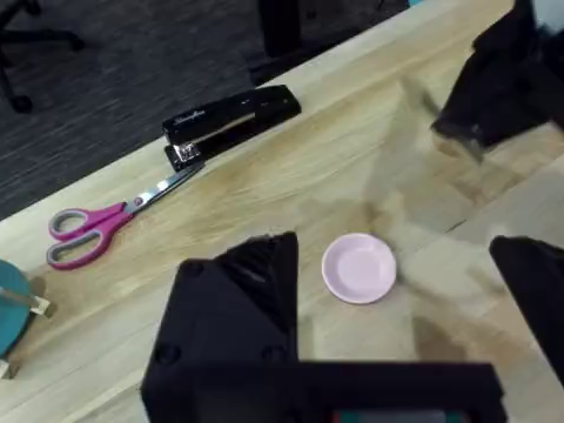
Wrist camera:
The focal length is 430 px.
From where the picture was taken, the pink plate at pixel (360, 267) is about 45.9 cm away.
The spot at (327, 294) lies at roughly 45.4 cm from the camera.
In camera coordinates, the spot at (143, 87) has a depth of 184.0 cm.
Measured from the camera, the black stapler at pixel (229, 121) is 53.2 cm away.
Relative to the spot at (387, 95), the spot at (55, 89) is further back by 131.7 cm.
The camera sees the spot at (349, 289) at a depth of 44.8 cm.
